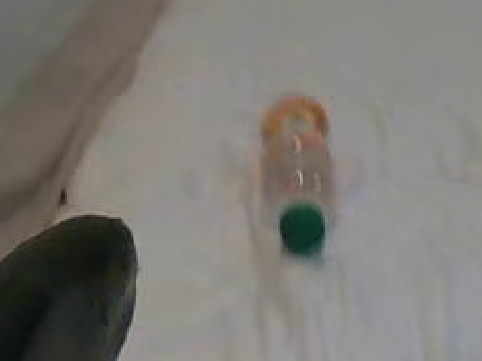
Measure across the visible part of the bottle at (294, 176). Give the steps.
Actual size ≈ 5.3 cm
Opposite edges: (262, 176), (333, 176)
Size in pixels = 333 − 262 = 71 px
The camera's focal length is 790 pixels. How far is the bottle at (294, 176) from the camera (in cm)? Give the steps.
Distance = focal length × actual size ÷ size in pixels = 790 × 5.3 ÷ 71 = 59.0 cm
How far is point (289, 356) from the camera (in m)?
0.44
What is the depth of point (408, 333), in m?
0.46
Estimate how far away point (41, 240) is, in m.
0.09
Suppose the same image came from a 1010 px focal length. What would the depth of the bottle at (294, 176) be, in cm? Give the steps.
Distance = focal length × actual size ÷ size in pixels = 1010 × 5.3 ÷ 71 = 75.4 cm
